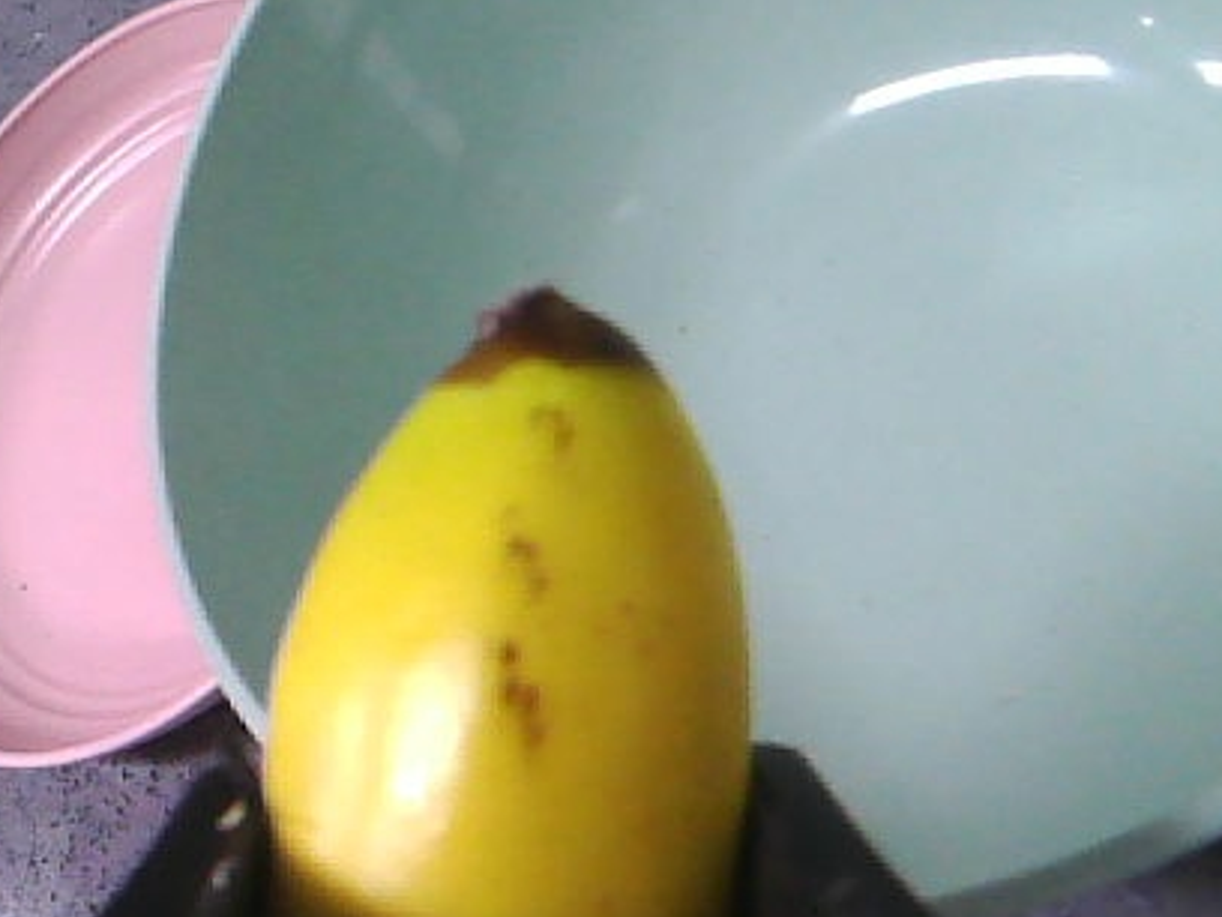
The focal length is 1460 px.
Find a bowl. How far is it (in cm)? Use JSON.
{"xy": [950, 112], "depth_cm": 25.8}
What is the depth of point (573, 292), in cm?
28.3
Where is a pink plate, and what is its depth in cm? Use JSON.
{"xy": [10, 585], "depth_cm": 38.6}
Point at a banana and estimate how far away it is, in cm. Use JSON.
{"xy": [510, 747], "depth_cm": 9.2}
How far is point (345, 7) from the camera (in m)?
0.257
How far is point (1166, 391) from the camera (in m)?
0.224
